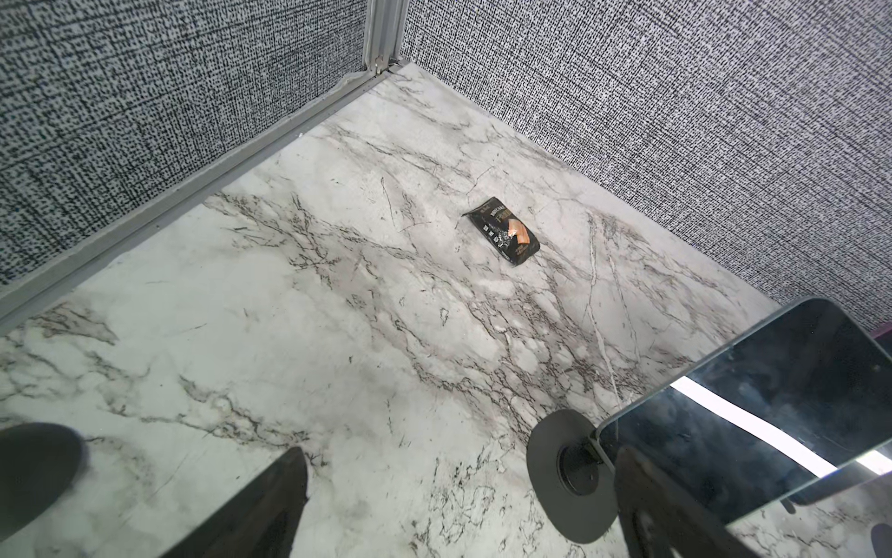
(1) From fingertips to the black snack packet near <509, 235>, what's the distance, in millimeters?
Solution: I'd put it at 250mm.
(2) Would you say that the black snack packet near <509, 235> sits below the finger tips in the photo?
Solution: No.
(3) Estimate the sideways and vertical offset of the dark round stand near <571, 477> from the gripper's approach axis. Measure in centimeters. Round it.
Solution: It's 9cm to the right and 14cm down.
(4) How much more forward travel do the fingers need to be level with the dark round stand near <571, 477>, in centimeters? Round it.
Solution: Looks like 9cm.
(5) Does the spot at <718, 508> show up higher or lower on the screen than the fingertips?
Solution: The spot at <718, 508> is lower in the 2D image.
